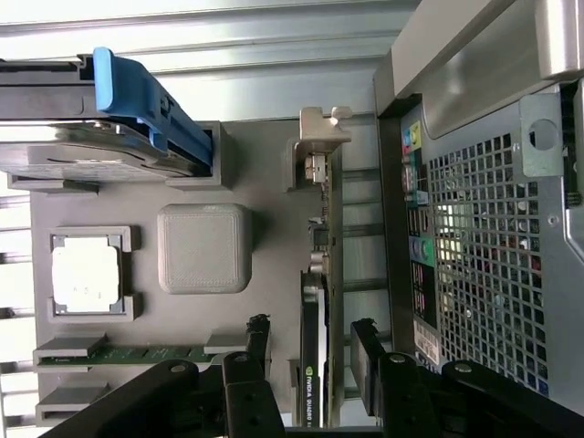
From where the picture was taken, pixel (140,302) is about 9.9 in away.
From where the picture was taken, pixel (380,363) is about 4.0 in away.
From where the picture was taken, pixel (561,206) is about 4.2 in away.
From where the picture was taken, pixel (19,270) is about 10.2 in away.
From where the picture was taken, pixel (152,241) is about 9.9 in away.
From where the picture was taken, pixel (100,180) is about 8.9 in away.
